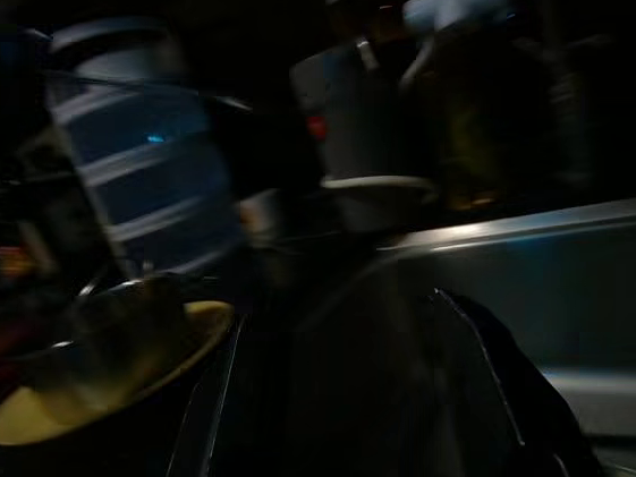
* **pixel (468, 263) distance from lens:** 21.2 inches
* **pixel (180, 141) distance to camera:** 29.0 inches
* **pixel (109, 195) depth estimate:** 29.3 inches
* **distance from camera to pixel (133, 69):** 28.9 inches
